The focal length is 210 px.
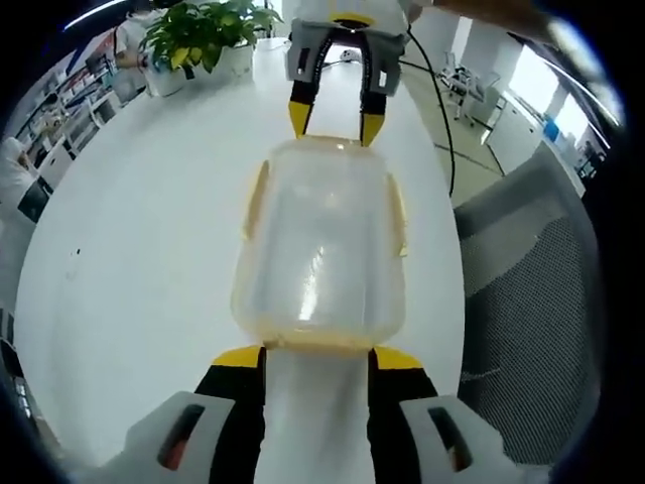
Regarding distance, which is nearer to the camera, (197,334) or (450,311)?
(197,334)

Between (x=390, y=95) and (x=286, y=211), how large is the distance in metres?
0.16

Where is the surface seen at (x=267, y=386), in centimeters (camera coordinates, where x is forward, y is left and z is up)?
(15.7, 4.6, -12.1)

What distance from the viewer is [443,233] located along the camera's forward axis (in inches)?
9.43

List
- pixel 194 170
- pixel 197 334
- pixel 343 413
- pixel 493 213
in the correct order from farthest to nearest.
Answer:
1. pixel 194 170
2. pixel 493 213
3. pixel 197 334
4. pixel 343 413

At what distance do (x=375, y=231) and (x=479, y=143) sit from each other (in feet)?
9.72

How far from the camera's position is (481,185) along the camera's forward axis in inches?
61.30

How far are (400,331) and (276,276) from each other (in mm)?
131

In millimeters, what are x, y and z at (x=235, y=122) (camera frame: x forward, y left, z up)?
(324, 156, 236)

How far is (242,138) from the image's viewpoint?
0.30 meters

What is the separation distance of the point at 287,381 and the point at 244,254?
0.13m

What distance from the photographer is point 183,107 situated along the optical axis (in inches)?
14.85

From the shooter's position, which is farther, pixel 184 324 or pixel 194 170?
pixel 194 170

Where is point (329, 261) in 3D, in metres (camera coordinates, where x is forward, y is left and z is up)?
(0.207, -0.009, -0.012)

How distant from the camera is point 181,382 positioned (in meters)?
0.15

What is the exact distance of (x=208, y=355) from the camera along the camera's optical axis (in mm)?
164

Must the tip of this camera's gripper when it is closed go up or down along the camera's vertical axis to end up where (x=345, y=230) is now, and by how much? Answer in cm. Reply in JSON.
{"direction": "up", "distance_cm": 7.1}

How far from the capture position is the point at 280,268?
0.20m

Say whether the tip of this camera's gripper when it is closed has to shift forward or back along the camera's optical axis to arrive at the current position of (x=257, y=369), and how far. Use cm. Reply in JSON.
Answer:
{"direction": "back", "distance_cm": 4.2}

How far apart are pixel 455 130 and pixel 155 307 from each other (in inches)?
119.35

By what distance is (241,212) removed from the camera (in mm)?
235

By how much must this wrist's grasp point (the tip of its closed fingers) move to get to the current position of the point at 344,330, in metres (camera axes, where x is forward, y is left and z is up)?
(0.052, -0.024, -0.020)

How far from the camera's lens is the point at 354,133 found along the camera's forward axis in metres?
0.32

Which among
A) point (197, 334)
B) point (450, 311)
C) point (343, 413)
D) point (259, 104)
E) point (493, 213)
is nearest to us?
point (343, 413)

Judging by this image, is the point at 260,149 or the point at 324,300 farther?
the point at 260,149

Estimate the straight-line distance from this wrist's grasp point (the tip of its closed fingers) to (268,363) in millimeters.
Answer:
78

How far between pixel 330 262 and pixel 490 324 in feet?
0.76
